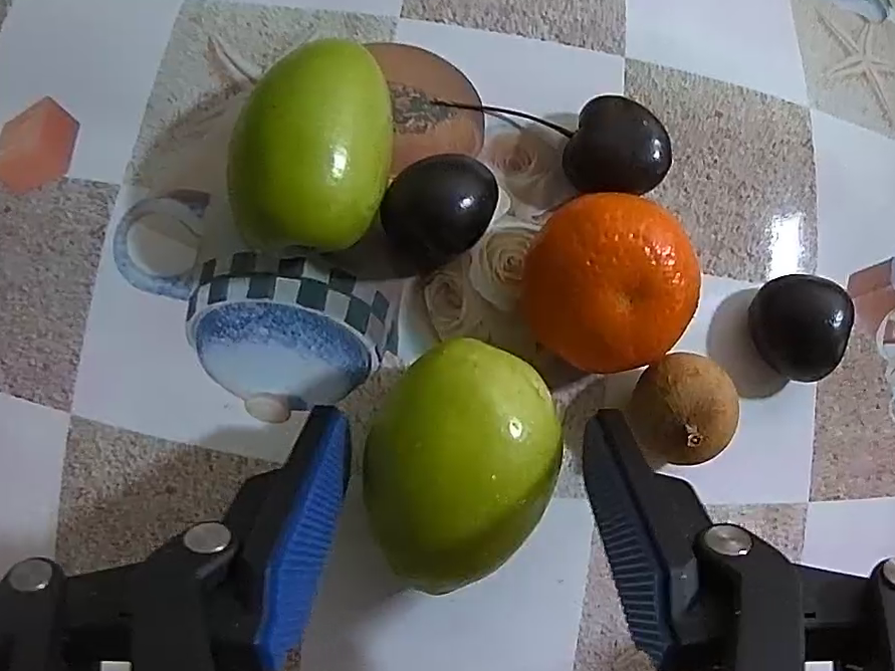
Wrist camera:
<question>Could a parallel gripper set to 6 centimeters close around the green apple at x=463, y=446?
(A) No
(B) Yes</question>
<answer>(B)</answer>
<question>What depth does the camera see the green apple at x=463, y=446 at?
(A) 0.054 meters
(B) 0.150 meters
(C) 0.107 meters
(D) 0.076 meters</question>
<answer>(C)</answer>
